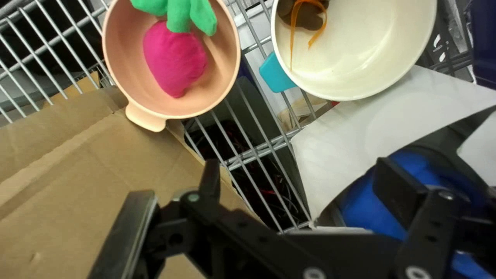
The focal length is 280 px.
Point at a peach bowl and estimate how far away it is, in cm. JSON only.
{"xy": [152, 107], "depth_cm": 26.6}
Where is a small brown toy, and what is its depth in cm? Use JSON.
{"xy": [309, 20], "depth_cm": 25.3}
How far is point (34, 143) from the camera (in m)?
0.189
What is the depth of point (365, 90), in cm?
25.6
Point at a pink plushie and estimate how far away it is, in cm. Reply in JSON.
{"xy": [173, 49], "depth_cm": 23.6}
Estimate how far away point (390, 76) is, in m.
0.249
